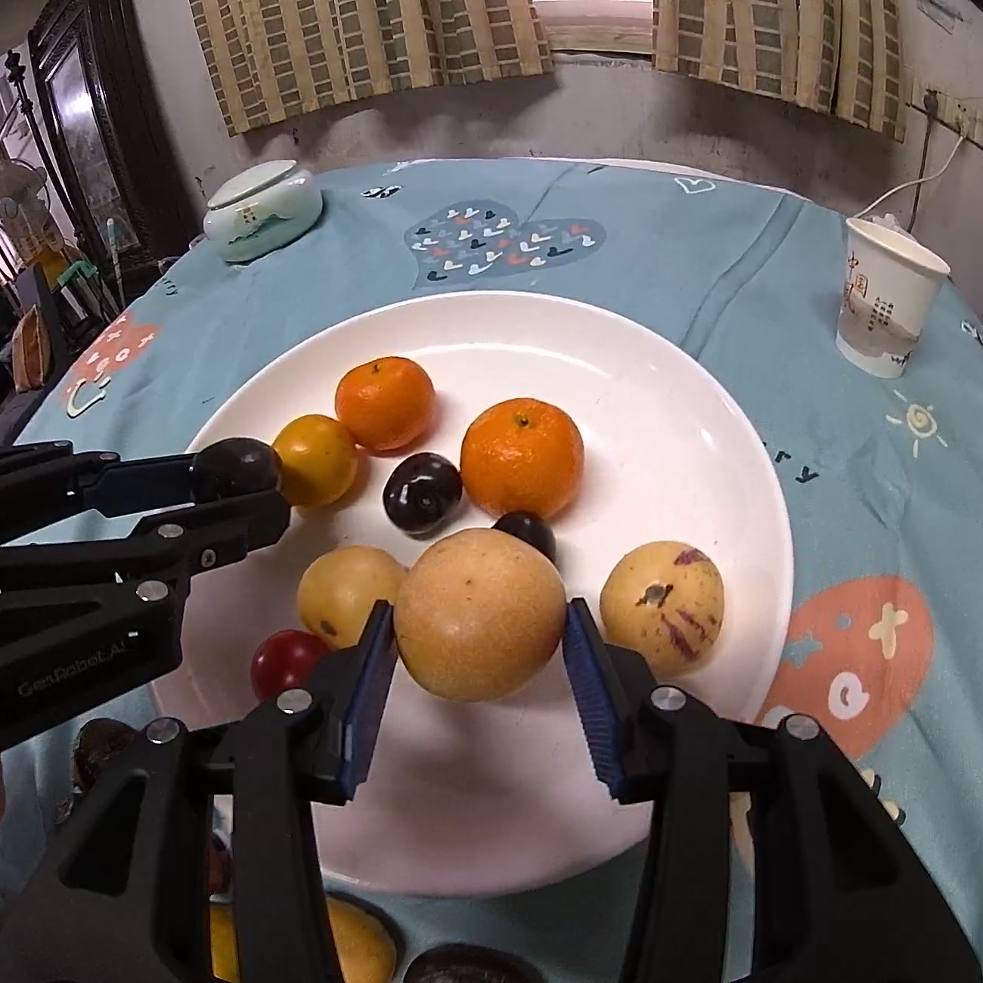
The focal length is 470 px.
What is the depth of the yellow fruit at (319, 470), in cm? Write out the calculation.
Actual size ~ 3.8 cm
Endpoints: (308, 414), (327, 506)
Size in the image = sqrt((327 - 308)**2 + (506 - 414)**2) = 94 px
Depth = focal length * actual size / size in the image = 470 * 3.8 / 94 = 19.0 cm
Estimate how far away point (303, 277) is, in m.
0.343
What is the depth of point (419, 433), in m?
0.205
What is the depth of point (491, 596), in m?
0.103
